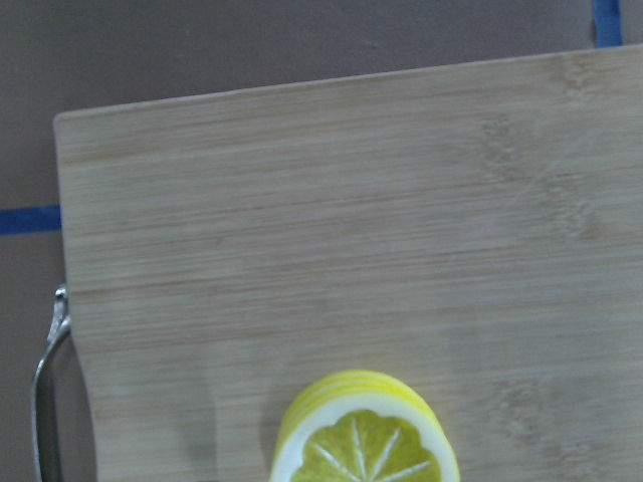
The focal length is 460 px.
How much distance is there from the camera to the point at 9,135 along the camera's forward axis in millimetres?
181

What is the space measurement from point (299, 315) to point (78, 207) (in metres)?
0.090

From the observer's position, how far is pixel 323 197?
0.168 metres

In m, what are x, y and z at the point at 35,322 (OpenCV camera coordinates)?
(-0.112, 0.033, 0.181)

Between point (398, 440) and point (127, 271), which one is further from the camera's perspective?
point (127, 271)

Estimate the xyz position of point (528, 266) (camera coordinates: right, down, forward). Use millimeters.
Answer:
(73, 10, 165)

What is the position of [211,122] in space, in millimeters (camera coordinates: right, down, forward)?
(-40, -43, 169)

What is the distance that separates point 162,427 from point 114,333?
0.125ft

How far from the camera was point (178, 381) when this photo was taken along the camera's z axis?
0.169 meters

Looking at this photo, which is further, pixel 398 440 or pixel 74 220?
pixel 74 220

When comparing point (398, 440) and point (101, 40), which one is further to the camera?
point (101, 40)

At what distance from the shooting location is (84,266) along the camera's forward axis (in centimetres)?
17.0

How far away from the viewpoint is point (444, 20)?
0.174 m

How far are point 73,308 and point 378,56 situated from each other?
14.7cm

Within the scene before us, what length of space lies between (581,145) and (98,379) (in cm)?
19.3

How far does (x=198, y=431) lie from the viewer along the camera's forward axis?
0.168 meters

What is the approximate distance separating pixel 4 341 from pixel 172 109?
0.112 m

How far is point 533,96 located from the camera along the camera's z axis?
0.542 feet

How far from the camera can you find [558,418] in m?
0.165

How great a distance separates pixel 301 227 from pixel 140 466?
0.345ft

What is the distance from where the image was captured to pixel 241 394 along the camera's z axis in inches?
6.62
